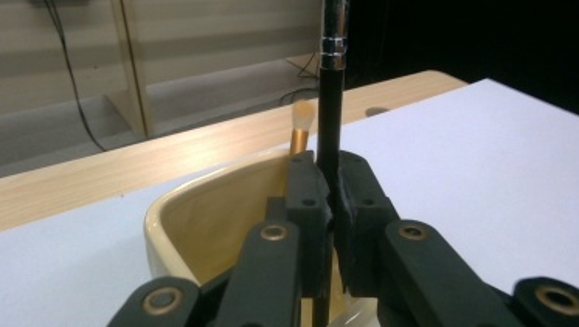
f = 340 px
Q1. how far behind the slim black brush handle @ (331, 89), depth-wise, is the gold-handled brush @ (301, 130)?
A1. 2.6 inches

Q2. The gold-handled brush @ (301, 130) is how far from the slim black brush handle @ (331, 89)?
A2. 2.6 inches

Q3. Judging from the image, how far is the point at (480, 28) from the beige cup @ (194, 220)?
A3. 47.4 inches

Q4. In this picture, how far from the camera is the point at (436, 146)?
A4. 15.3 inches

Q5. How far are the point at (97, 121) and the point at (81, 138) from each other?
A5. 3.6 inches

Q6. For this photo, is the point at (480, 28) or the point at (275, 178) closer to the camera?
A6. the point at (275, 178)

